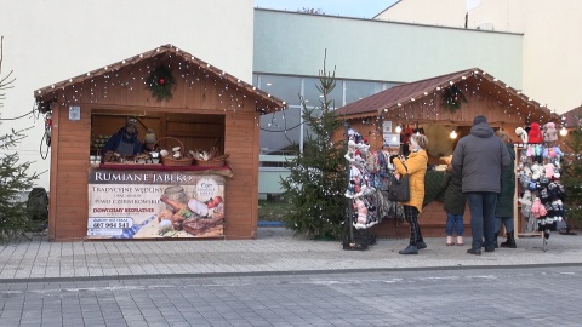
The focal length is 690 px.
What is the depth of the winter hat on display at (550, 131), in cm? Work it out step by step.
Opposite edges: (550, 121), (550, 142)
Physical size ≈ 37.0 cm
Apparent size = 142 - 121 = 21 px
Distance from the camera = focal length * physical size / apparent size = 690 * 37.0 / 21 = 1215.7 cm
